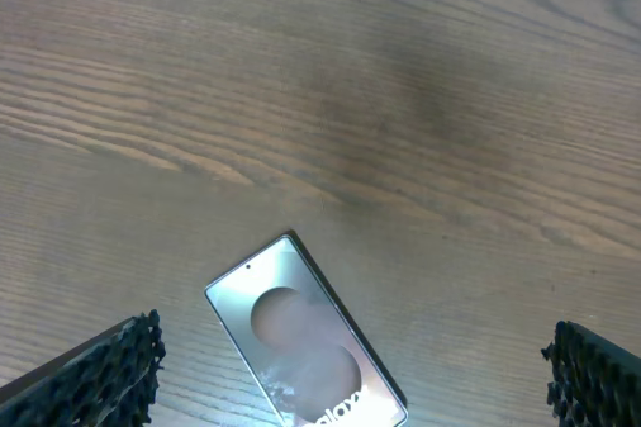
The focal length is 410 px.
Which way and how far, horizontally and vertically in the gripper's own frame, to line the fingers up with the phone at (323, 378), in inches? 1.2 in to the left / 7.0 in down
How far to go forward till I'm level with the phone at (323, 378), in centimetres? 14.2 cm
